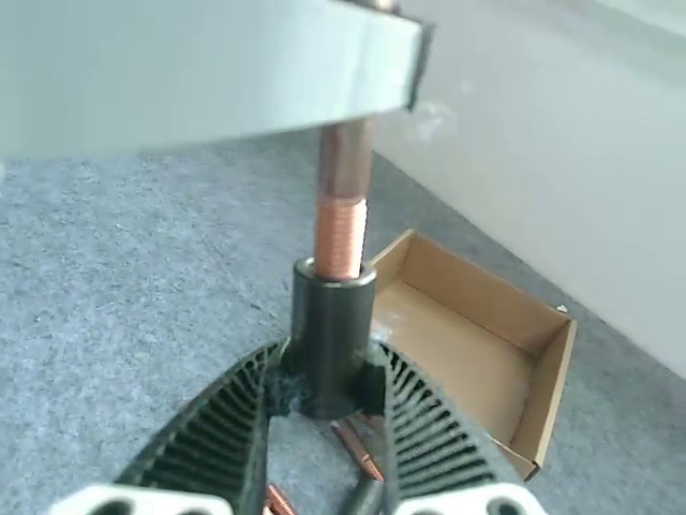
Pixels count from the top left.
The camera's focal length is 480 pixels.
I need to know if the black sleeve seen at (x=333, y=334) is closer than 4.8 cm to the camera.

No

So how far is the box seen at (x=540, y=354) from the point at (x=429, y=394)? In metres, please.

0.33 m

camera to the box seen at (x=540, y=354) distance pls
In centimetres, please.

39 cm

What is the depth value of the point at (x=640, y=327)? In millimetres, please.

455 mm

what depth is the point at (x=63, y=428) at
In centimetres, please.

25 cm

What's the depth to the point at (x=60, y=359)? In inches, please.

11 in

